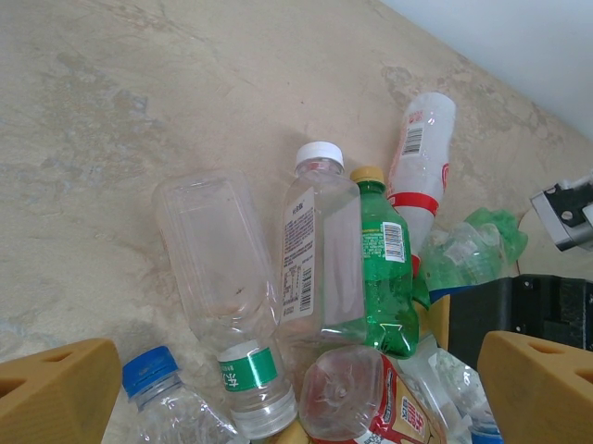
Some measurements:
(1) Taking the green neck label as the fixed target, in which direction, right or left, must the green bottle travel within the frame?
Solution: left
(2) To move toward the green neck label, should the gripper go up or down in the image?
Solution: down
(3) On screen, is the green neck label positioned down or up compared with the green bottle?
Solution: down
